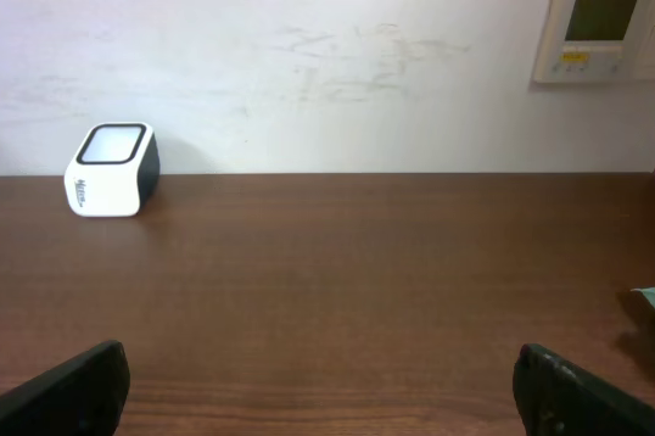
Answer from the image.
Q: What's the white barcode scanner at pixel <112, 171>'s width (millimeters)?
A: About 117 millimeters.
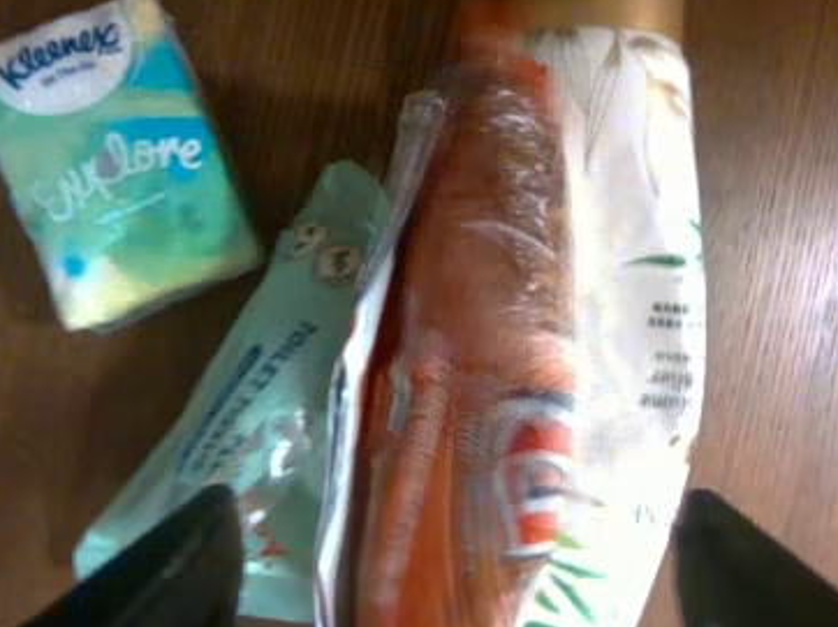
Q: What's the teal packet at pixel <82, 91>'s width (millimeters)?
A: About 53 millimeters.
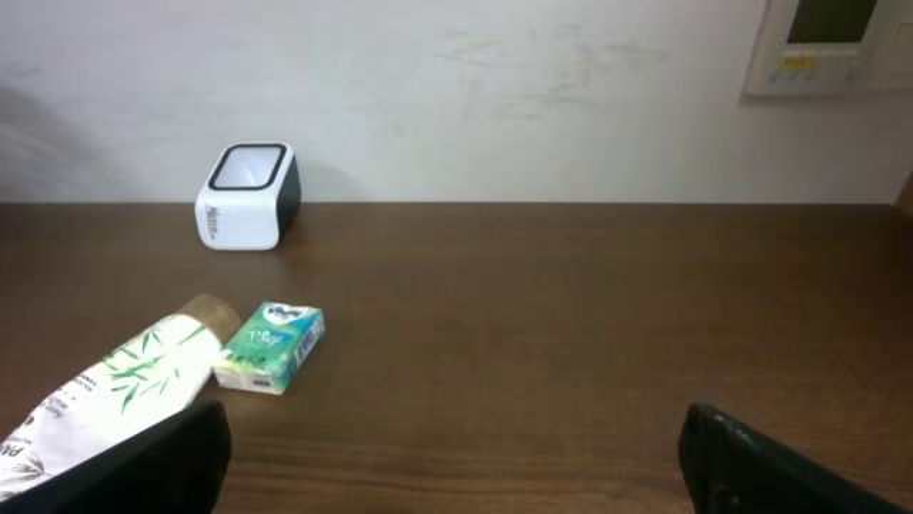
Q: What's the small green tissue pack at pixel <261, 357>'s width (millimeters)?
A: About 54 millimeters.
